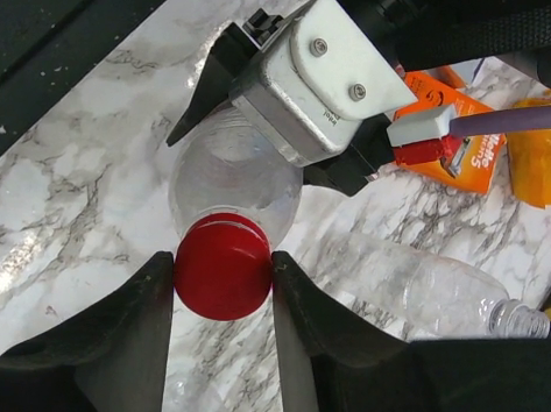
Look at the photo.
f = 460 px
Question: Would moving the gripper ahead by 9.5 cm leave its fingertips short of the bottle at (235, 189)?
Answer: nope

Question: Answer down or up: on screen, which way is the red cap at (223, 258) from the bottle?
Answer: down

